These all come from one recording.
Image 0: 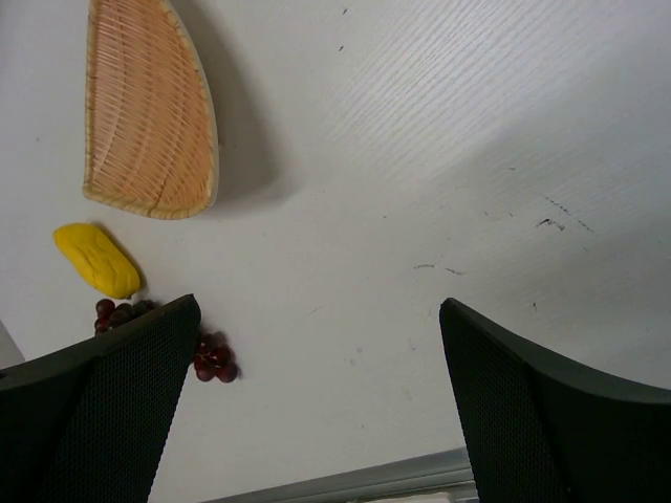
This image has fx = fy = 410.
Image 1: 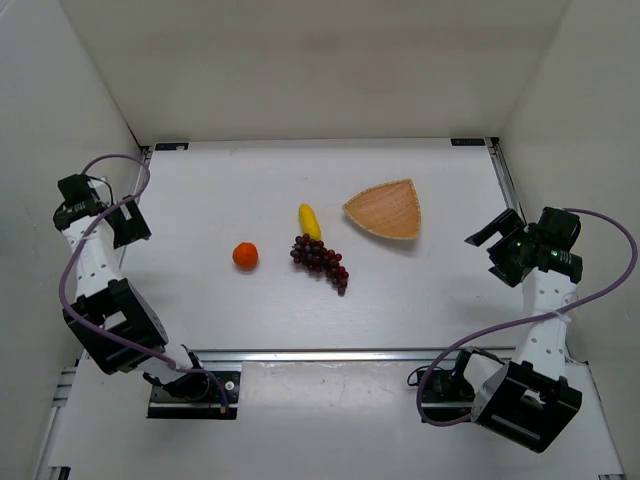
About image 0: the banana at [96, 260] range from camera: 47.0 cm
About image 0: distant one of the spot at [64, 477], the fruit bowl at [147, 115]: the fruit bowl at [147, 115]
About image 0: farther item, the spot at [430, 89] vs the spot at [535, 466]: the spot at [430, 89]
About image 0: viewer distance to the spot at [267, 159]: 33.6 cm
